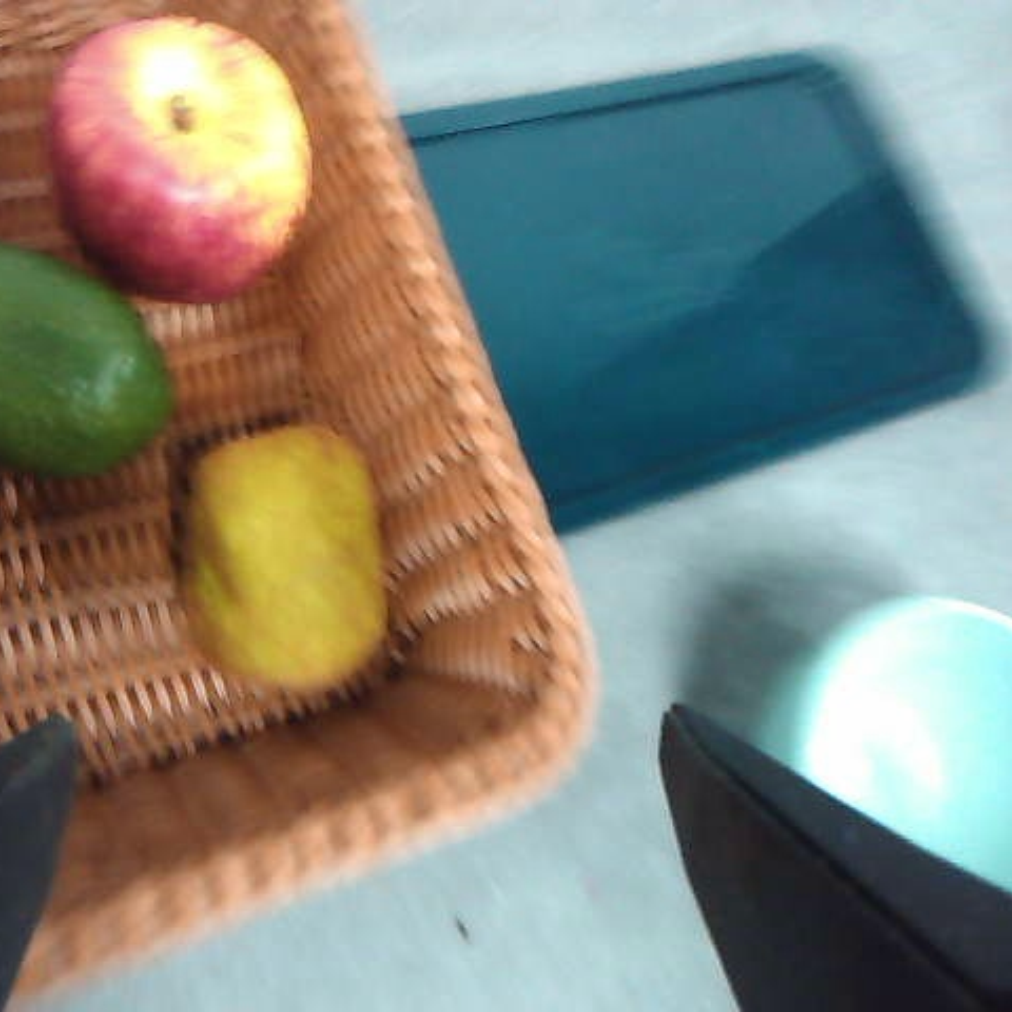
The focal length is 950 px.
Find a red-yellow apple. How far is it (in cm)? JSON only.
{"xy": [180, 138], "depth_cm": 24.6}
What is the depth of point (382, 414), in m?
0.279
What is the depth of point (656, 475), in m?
0.337
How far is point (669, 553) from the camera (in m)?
0.335
